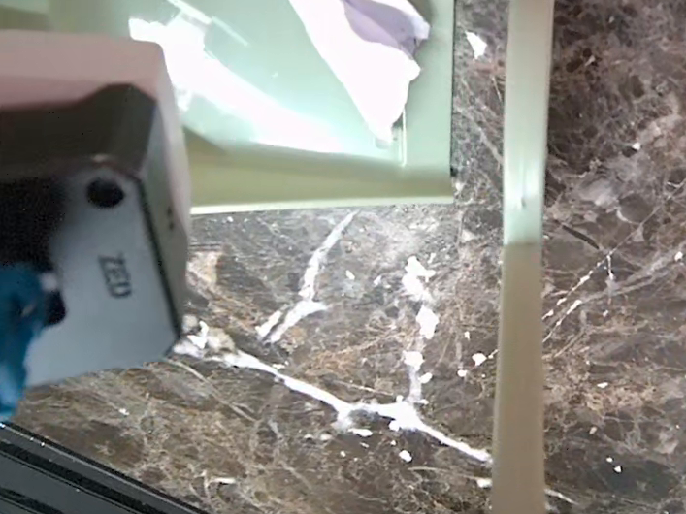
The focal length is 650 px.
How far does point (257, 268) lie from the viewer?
269 millimetres

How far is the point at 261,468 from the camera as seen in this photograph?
1.101 feet

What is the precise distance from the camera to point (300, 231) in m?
0.26

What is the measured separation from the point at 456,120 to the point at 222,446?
0.616ft

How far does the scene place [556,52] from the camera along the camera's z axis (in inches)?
7.79

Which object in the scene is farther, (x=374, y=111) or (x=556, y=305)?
(x=556, y=305)

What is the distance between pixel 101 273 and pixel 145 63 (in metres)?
0.04

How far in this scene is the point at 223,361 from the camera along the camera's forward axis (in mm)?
300

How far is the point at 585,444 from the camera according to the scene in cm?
29.6

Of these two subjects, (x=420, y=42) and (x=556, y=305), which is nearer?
(x=420, y=42)

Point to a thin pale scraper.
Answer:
(523, 182)

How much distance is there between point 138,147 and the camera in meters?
0.09

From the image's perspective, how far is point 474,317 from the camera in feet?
0.87

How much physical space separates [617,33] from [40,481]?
0.32 meters

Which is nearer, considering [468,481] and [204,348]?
[204,348]

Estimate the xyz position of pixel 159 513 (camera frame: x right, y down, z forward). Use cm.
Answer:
(-8.2, 11.4, 36.5)

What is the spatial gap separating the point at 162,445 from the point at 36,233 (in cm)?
26.0

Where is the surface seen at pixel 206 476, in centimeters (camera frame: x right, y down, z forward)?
(-5.8, 9.4, 34.4)
